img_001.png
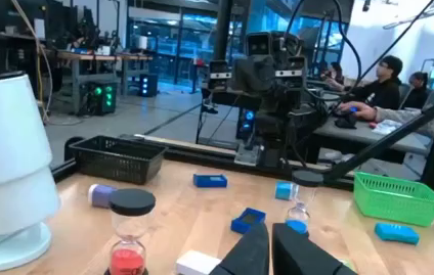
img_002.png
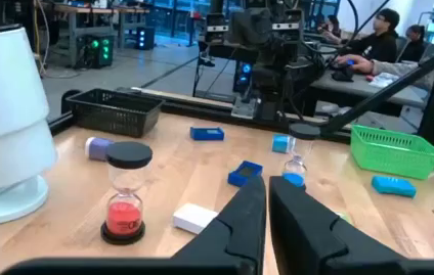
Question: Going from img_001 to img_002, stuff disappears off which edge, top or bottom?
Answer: Top

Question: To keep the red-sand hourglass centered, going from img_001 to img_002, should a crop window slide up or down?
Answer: Up

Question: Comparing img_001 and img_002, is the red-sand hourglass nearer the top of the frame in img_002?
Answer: Yes

